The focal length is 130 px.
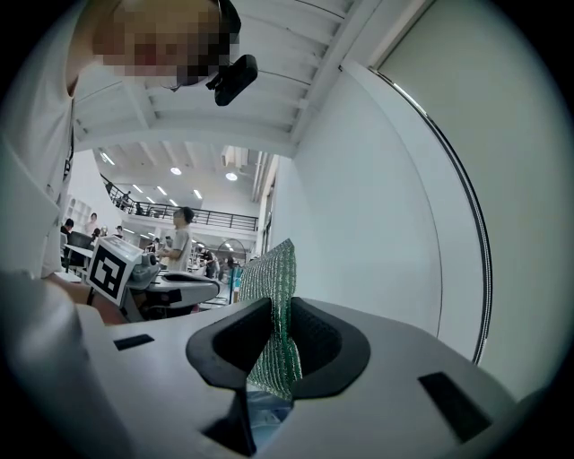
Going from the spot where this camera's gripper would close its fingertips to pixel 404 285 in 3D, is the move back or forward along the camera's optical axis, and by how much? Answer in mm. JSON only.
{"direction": "forward", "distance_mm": 184}

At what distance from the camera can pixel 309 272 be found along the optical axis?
859mm

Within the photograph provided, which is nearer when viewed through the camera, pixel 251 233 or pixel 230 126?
pixel 230 126

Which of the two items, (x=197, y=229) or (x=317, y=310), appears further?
(x=197, y=229)

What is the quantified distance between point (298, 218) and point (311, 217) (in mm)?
268

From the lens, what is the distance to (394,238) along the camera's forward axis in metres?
0.353

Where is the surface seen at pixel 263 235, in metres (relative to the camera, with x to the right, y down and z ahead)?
(-0.914, 0.258, 5.652)

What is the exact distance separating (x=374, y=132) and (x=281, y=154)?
4.438 feet

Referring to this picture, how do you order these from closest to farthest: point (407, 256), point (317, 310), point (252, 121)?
point (317, 310) < point (407, 256) < point (252, 121)

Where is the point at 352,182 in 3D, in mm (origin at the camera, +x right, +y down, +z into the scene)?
(315, -220, 583)

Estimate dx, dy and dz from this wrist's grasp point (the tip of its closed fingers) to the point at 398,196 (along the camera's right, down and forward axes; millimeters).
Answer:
(365, -155, 243)

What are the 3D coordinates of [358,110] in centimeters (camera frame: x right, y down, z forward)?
(39.0, -63.1, 53.3)

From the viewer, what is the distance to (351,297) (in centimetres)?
47.6

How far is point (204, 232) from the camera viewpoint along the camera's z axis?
18.393ft

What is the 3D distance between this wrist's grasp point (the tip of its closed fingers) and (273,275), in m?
0.015

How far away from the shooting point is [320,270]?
737 millimetres

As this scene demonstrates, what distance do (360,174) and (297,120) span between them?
4.061 feet

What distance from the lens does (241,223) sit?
20.179 ft

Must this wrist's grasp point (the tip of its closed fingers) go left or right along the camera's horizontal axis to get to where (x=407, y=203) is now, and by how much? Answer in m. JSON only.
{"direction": "right", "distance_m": 0.370}

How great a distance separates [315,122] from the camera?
1.100 m

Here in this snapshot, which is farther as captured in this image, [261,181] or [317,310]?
[261,181]

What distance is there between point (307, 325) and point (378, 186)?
533 mm

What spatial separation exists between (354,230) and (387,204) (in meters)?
0.179

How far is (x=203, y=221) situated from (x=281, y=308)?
263.83 inches

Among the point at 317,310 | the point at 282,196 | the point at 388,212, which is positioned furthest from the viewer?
the point at 282,196

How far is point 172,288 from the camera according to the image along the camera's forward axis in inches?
5.45

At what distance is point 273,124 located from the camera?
1.433 meters
